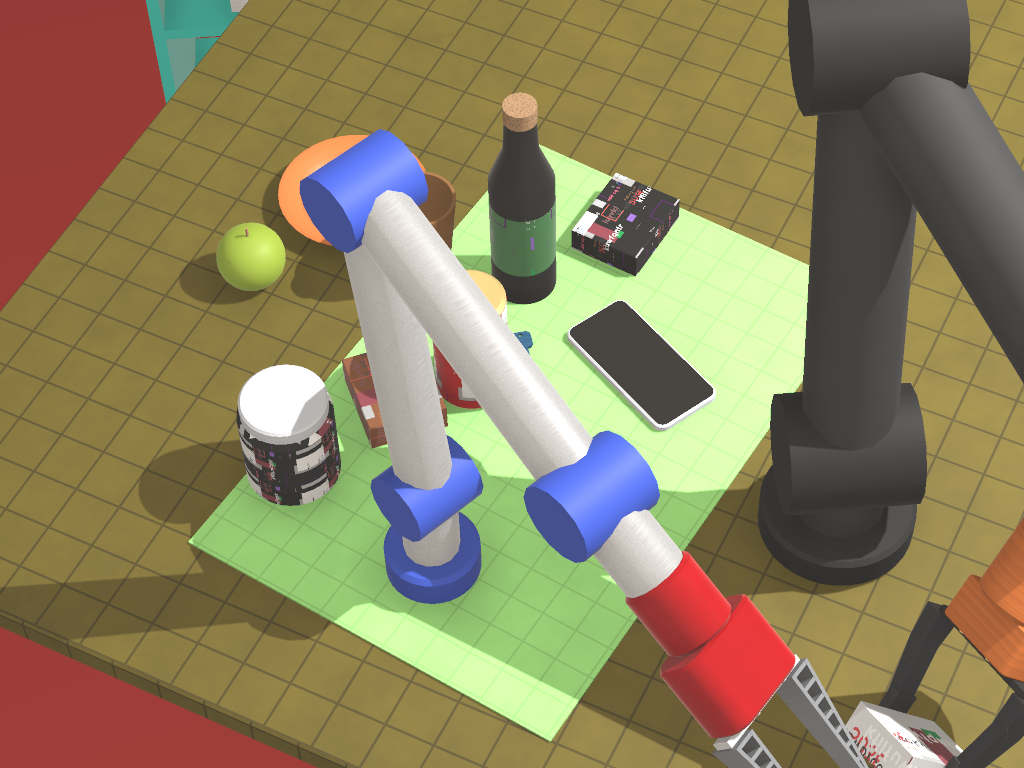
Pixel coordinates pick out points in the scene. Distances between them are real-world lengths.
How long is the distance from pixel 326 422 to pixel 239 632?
0.623 feet

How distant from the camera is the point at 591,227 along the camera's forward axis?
2.160 meters

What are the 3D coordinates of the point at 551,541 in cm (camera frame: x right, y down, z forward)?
(2.7, 10.6, 156.4)

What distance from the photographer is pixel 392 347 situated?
172.5 cm

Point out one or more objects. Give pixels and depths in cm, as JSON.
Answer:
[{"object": "box", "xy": [625, 224], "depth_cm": 216.2}, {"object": "jar", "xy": [288, 435], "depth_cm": 192.8}]

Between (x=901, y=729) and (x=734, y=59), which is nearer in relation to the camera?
(x=901, y=729)

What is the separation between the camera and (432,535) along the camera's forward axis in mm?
1891

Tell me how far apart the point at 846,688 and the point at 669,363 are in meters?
0.355

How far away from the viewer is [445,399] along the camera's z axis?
2.070 metres

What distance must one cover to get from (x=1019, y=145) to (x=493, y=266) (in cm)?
53.9

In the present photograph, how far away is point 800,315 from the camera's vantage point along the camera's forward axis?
2.127m

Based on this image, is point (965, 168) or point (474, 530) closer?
point (965, 168)

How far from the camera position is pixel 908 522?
6.388ft

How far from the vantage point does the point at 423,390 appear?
1768mm

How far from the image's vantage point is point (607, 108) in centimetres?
229.4

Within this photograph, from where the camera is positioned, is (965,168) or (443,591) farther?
(443,591)

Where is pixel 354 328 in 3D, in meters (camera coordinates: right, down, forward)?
(-0.145, -0.051, 2.131)

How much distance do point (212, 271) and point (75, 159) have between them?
1.445 m
